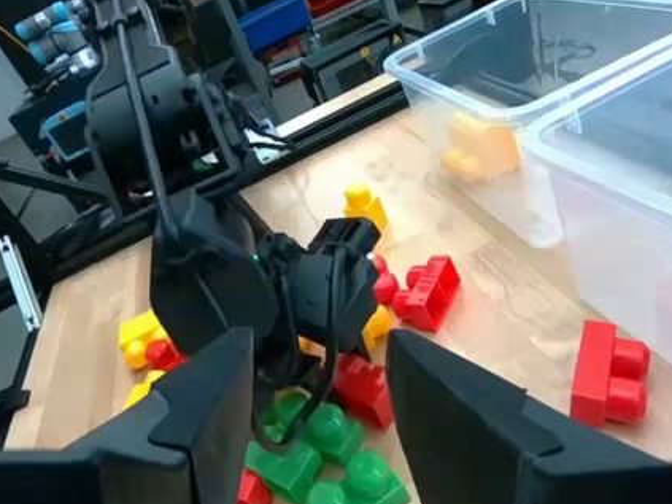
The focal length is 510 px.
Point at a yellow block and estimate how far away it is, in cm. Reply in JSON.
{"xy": [142, 331], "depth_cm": 56.4}
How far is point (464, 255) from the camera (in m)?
0.500
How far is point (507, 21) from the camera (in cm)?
57.5
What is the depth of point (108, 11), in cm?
32.1
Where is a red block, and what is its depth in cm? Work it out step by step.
Location: (612, 366)
Edge pixels: (607, 418), (616, 328)
Apparent size = sqrt((616 - 607)^2 + (418 - 328)^2) = 90 px
True size: about 6.0 cm
Distance from the camera = focal length * true size / apparent size = 510 * 6.0 / 90 = 34.0 cm
